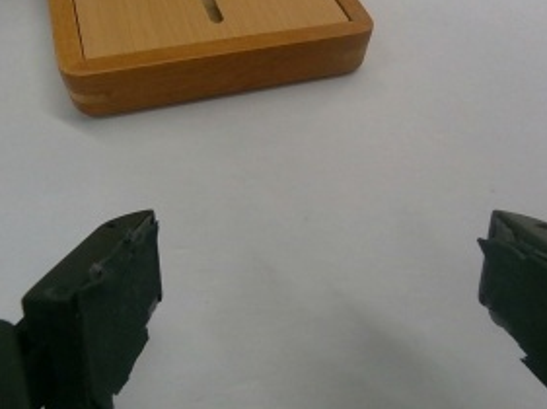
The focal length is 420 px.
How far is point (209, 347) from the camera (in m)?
0.121
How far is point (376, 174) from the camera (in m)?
0.159
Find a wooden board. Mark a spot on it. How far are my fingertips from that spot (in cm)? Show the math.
Where the fingertips would meet: pixel (316, 234), depth ~ 11.2 cm
Wooden board: pixel (168, 39), depth ~ 15.5 cm
Ahead = object depth - fingertip depth = 15.5 - 11.2 = 4.3 cm
Right of the fingertips ~ -5.1 cm
Down from the fingertips ~ -6.9 cm
Total distance = sqrt(ahead**2 + right**2 + down**2) = sqrt(4.3**2 + (-5.1)**2 + (-6.9)**2) = 9.6 cm
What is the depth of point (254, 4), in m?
0.171
